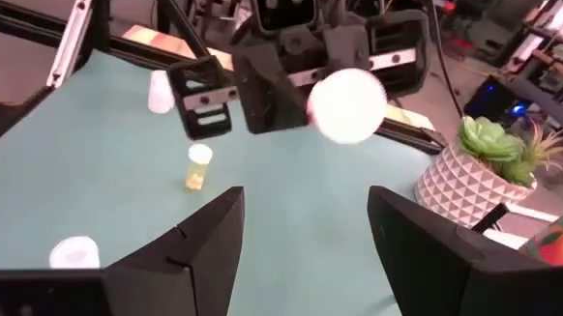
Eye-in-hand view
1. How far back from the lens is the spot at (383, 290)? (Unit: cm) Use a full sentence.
The estimated depth of the spot at (383, 290) from the camera is 38.4 centimetres.
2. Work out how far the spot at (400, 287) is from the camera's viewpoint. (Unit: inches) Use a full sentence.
The spot at (400, 287) has a depth from the camera of 3.4 inches.
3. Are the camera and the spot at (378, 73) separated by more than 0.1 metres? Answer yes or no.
yes
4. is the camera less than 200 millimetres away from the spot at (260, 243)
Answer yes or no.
no
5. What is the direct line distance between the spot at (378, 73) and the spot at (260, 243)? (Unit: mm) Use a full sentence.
The distance of the spot at (378, 73) from the spot at (260, 243) is about 241 millimetres.
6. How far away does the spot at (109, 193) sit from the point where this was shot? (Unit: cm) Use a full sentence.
From the viewpoint of this photo, the spot at (109, 193) is 36.0 centimetres away.
